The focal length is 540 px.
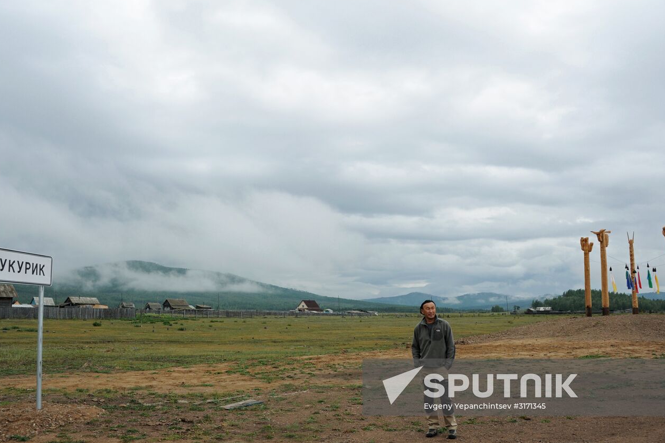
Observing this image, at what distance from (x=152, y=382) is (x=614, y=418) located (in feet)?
40.5

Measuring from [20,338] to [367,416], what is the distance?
3243 cm

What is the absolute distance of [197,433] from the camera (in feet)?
31.7

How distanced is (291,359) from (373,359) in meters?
3.38

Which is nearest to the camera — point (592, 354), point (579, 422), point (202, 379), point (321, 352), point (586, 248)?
point (579, 422)

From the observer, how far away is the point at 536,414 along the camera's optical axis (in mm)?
10645

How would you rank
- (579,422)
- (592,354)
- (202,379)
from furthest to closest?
1. (592,354)
2. (202,379)
3. (579,422)

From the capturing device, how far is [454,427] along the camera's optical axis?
8886 millimetres

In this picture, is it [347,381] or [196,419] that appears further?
[347,381]

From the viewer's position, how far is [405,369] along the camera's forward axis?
17.7 meters

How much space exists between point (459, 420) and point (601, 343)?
60.5 ft

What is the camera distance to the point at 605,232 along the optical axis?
117 feet

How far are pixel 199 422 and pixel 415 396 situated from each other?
16.7 feet

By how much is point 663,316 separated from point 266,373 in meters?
25.1

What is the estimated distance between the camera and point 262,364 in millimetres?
20662

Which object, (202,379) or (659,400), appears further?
(202,379)

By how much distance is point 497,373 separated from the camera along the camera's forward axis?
15.5 m

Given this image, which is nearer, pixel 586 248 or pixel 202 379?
pixel 202 379

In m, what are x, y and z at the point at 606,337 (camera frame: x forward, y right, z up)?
(27.39, 13.97, -5.93)

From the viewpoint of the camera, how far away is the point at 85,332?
4424 centimetres

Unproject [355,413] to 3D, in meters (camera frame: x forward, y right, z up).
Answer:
(11.12, 0.49, -3.97)

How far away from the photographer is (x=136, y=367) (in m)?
20.1

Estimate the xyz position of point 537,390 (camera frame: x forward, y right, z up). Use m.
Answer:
(12.85, 4.89, -4.04)
